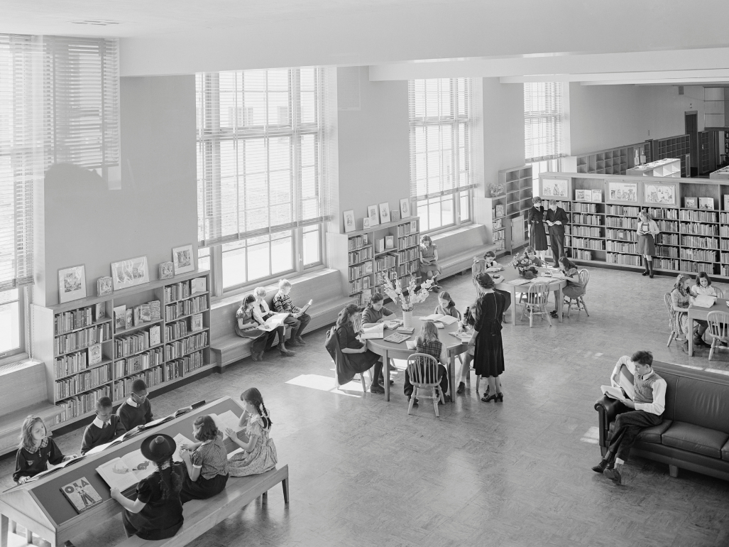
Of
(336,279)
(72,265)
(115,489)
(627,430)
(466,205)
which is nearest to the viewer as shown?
(115,489)

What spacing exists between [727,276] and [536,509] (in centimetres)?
960

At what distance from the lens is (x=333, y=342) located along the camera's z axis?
8.87 m

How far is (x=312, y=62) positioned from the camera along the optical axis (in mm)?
6984

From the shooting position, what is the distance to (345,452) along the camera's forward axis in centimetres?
744

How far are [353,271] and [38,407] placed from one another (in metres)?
5.64

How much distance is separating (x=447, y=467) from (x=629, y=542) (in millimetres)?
1818

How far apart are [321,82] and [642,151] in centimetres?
1446

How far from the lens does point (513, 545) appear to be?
576 cm

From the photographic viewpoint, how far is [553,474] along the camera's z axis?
6884 mm

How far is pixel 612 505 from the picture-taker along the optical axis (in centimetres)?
631

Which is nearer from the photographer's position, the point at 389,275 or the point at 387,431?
the point at 387,431

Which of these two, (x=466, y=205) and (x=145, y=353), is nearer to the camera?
(x=145, y=353)

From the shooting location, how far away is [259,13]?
631 centimetres

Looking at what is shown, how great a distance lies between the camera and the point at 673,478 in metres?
6.74

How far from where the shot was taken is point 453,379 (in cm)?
863

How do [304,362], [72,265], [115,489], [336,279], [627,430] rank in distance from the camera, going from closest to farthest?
[115,489]
[627,430]
[72,265]
[304,362]
[336,279]

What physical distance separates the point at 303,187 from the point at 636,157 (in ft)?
46.7

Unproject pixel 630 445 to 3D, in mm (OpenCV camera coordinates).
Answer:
(2395, 1542, 6771)

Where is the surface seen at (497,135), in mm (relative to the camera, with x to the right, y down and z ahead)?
(2900, -3000, 16373)

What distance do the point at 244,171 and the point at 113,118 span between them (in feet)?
7.67

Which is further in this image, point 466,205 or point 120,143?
point 466,205

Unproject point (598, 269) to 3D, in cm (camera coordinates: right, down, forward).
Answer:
(475, -8, 1530)
